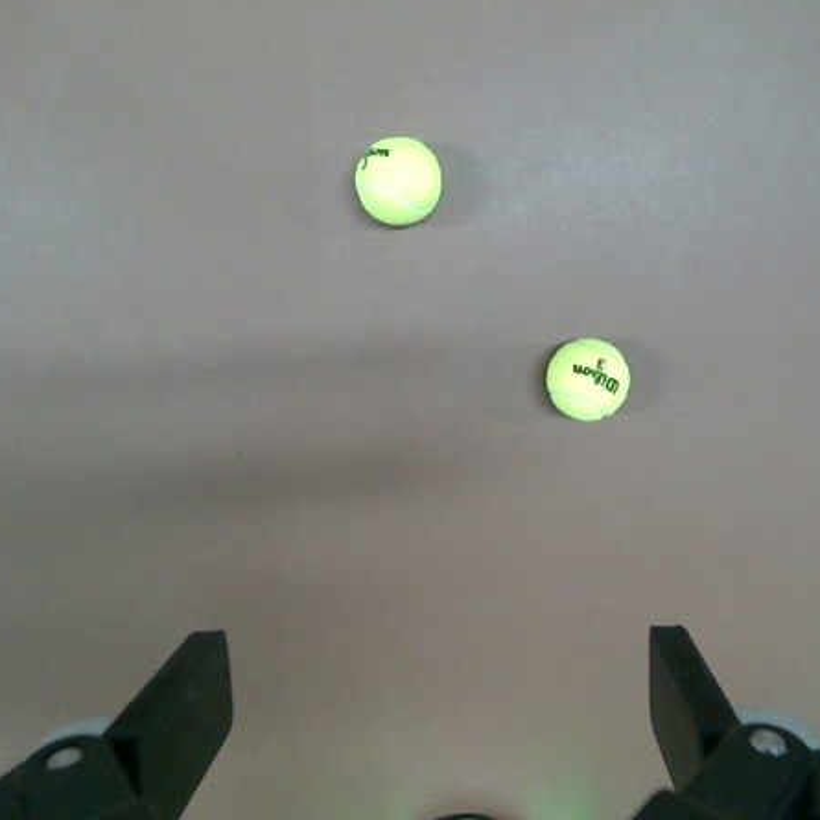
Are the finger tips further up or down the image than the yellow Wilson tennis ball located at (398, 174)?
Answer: down
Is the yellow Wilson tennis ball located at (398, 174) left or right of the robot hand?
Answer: left
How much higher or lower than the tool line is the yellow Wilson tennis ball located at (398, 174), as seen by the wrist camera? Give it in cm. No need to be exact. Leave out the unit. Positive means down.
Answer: -17
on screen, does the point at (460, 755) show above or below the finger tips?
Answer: below
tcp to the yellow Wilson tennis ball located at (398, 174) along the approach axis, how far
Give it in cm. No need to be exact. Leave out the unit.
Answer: 40
